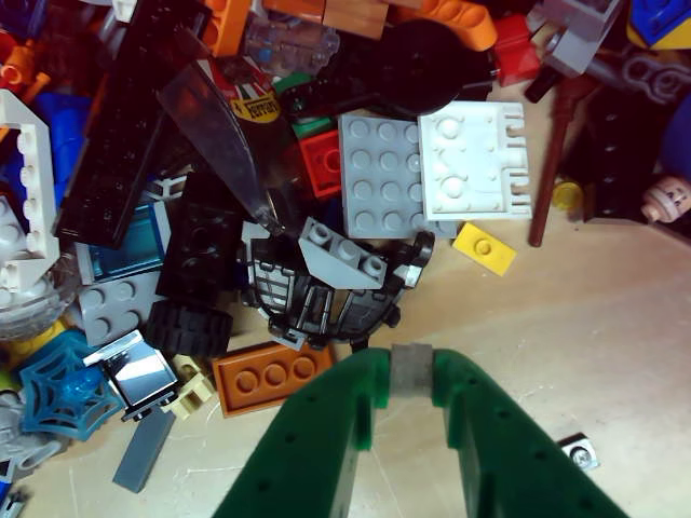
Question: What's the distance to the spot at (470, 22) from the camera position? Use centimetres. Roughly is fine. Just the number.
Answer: 13

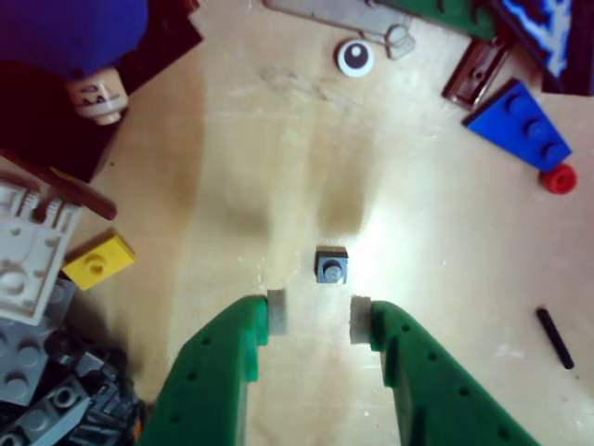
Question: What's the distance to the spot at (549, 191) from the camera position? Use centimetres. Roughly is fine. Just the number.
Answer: 12

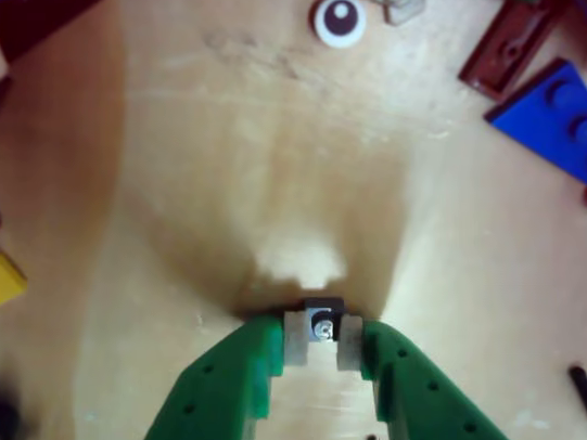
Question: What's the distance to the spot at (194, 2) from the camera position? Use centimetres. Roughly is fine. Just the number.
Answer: 8

